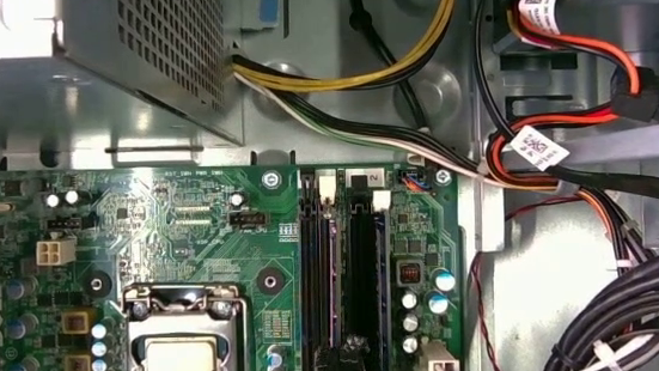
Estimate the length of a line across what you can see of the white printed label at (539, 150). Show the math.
Physical size ≈ 1.3 cm
Edges: (516, 135), (557, 162)
Size in the image = √((557 − 516)² + (162 − 135)²) = 49 px
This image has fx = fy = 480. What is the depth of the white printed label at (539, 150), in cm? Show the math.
Distance from the camera = focal length × physical size ÷ size in the image = 480 × 1.3 ÷ 49 = 12.7 cm
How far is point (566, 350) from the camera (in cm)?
15.7
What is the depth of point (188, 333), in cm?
19.9
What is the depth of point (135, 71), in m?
0.09
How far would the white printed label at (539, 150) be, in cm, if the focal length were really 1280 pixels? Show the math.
Distance from the camera = focal length × physical size ÷ size in the image = 1280 × 1.3 ÷ 49 = 34.0 cm
